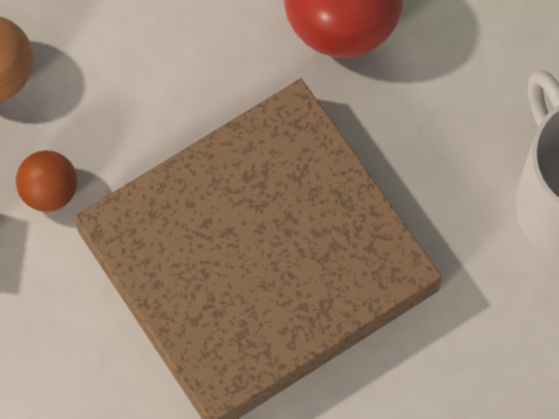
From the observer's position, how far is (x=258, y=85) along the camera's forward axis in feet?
5.07

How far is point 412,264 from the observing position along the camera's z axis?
1471 millimetres

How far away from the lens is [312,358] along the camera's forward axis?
1.45 meters

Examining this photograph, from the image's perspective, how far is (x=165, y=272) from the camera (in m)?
1.47

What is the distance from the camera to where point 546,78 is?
146.4cm

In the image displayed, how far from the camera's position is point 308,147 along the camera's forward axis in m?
1.50

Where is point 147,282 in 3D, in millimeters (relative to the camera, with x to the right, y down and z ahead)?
(-83, 46, 1466)

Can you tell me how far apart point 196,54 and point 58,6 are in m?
0.10

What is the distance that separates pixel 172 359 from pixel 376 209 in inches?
6.37

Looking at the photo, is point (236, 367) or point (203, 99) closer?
point (236, 367)

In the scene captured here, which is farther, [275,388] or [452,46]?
[452,46]

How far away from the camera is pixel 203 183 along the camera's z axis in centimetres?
148.7

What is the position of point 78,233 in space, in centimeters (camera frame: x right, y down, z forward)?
(-13.1, 1.6, 151.2)

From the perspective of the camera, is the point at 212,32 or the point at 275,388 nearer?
the point at 275,388

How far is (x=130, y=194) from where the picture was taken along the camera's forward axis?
1.49m

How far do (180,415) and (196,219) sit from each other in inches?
4.89

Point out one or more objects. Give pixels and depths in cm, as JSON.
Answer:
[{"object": "ball", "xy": [46, 181], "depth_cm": 148.2}]

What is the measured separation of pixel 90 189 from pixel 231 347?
0.15m
